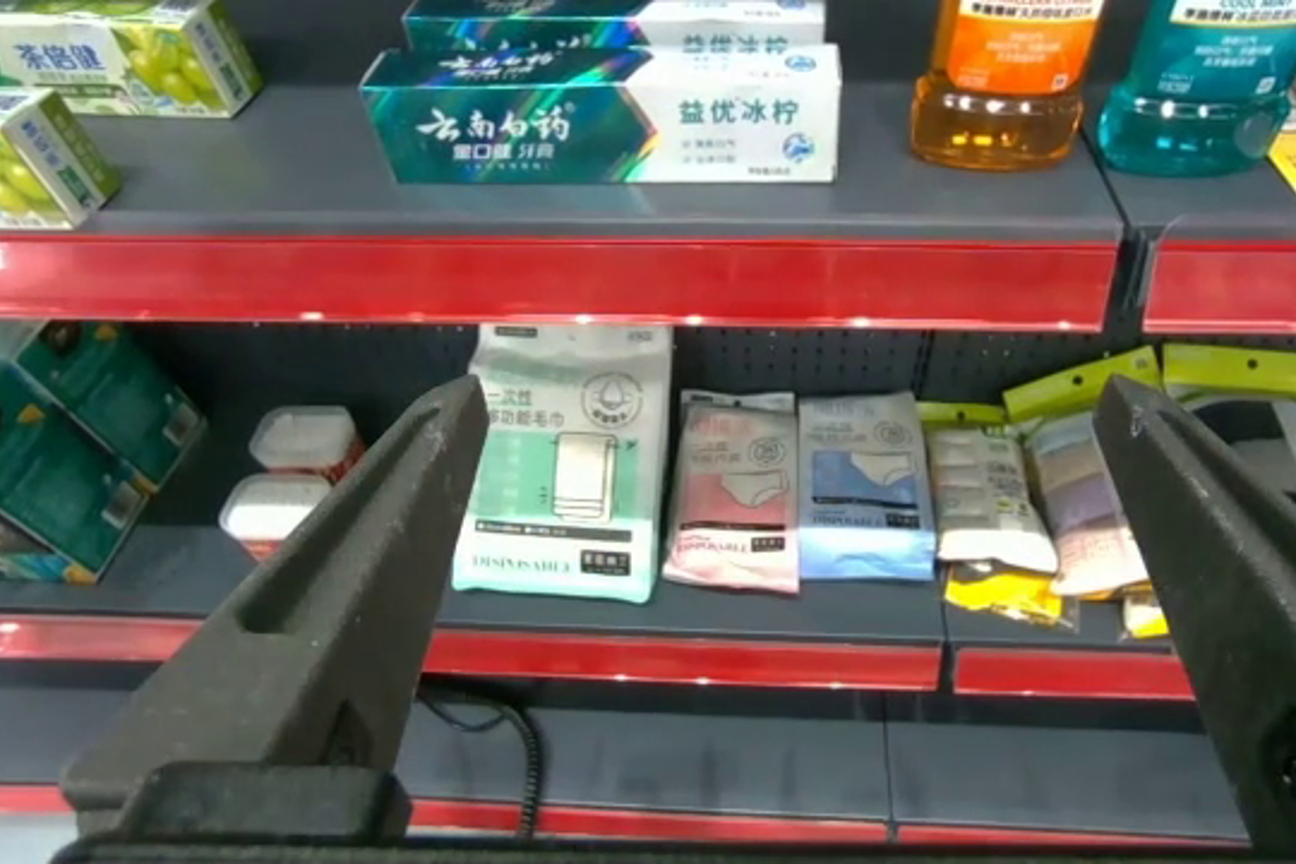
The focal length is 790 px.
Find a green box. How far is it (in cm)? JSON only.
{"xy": [39, 178], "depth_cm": 34.8}
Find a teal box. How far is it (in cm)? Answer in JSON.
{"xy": [54, 500], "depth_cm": 68.5}
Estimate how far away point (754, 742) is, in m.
1.009
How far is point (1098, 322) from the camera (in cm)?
35.8
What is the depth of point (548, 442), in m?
0.699
